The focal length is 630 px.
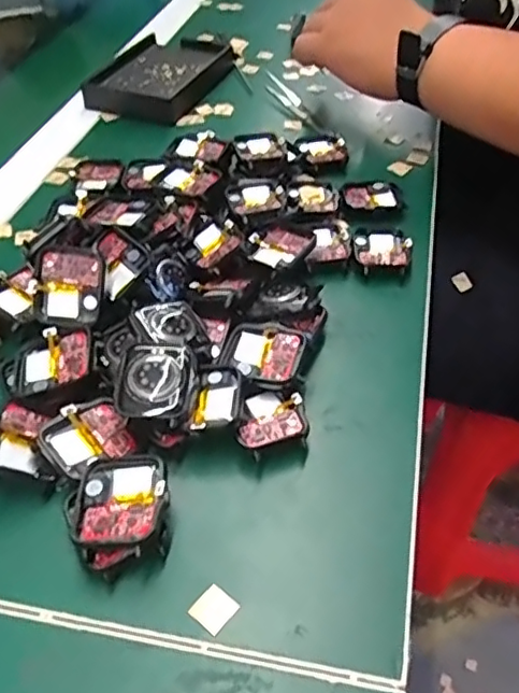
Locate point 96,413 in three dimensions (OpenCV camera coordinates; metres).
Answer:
(-0.081, 0.033, 0.317)

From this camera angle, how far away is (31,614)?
259 mm

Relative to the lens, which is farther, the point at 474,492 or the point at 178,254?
the point at 474,492

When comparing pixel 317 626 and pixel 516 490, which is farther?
pixel 516 490

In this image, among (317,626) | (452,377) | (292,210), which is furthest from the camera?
(452,377)

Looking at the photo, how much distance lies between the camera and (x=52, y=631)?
253 mm

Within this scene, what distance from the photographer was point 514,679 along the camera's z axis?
90.5 cm

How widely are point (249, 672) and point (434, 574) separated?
2.644ft

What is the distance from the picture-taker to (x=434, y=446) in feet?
2.804

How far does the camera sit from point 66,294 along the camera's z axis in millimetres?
347

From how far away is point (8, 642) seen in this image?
0.251 meters

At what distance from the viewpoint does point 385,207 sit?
450mm

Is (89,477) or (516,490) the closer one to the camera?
(89,477)

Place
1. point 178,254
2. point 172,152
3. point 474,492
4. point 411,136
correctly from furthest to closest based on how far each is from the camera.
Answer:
point 474,492
point 411,136
point 172,152
point 178,254

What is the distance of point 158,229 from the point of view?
39.7 cm

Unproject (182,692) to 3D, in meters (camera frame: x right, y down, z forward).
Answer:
(-0.029, 0.129, 0.235)

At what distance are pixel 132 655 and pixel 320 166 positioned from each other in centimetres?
38.5

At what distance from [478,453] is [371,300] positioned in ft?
1.730

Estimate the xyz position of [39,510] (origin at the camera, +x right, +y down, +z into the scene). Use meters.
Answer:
(-0.100, 0.075, 0.291)

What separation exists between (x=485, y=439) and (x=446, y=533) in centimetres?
17.1

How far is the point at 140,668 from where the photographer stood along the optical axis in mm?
241

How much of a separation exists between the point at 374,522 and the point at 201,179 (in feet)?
0.871

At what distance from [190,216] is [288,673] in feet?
0.897
